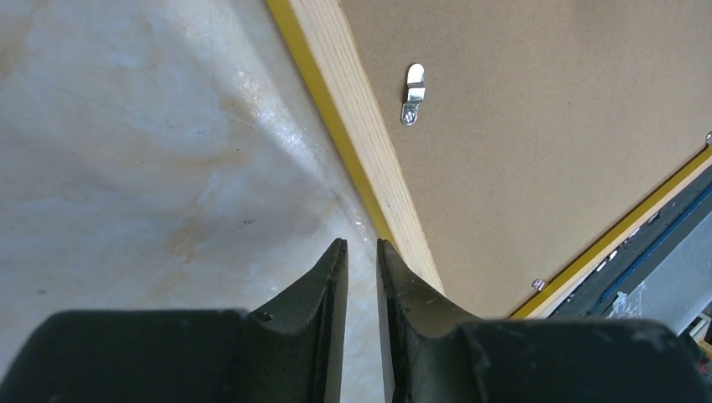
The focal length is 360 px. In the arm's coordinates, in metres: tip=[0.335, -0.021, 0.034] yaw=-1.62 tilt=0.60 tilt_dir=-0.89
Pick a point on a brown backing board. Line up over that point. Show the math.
Brown backing board: at (564, 117)
Going straight down, the gripper lands at: (339, 223)
Error right in the picture ≈ 0.134 m
Error up in the picture ≈ 0.035 m
Picture right, in the arm's axes = (cos(yaw), sin(yaw)) = (cos(-1.62), sin(-1.62)) = (-0.049, -0.999)
Picture up, in the arm's axes = (-sin(yaw), cos(yaw)) = (0.999, -0.049)
Move = error right × picture right + error up × picture up = 0.134 × (-0.049, -0.999) + 0.035 × (0.999, -0.049) = (0.028, -0.136) m
Goal = tip + move = (0.335, -0.021) + (0.028, -0.136) = (0.363, -0.157) m
Distance to move = √(0.028² + (-0.136)²) = 0.139 m
Lined up before moving (within 0.02 m)? 0.139 ≥ 0.02, so no
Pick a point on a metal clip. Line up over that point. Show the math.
Metal clip: at (416, 71)
Going straight down, the gripper lands at: (339, 223)
Error right in the picture ≈ 0.029 m
Error up in the picture ≈ 0.065 m
Picture right, in the arm's axes = (cos(yaw), sin(yaw)) = (cos(-1.62), sin(-1.62)) = (-0.049, -0.999)
Picture up, in the arm's axes = (-sin(yaw), cos(yaw)) = (0.999, -0.049)
Move = error right × picture right + error up × picture up = 0.029 × (-0.049, -0.999) + 0.065 × (0.999, -0.049) = (0.064, -0.032) m
Goal = tip + move = (0.335, -0.021) + (0.064, -0.032) = (0.399, -0.053) m
Distance to move = √(0.064² + (-0.032)²) = 0.072 m
Lined up before moving (within 0.02 m)? 0.072 ≥ 0.02, so no
